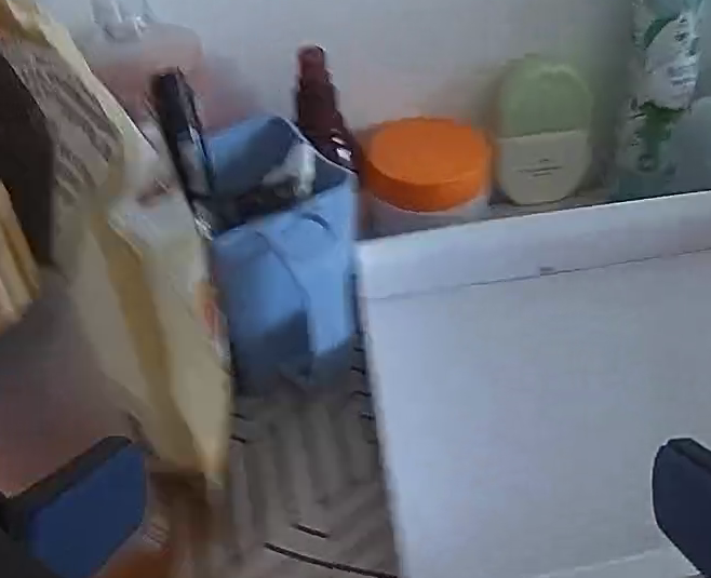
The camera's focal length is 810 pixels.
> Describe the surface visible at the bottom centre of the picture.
A greyish surface with a zigzag pattern
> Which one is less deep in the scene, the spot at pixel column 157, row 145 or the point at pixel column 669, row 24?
the spot at pixel column 157, row 145
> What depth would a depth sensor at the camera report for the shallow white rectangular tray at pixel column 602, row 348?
14.9 inches
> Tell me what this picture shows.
A blurry view of a blue container, a white box-like object, a yellowish bag and several jars and bottles against a pale wall, with dark gripper fingers at the lower edges.
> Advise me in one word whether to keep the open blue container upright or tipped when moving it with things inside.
Upright
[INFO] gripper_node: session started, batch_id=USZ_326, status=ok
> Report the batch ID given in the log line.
USZ_326
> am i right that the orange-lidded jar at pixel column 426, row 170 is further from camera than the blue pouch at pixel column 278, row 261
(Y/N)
Y
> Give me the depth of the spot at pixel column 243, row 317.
13.1 inches
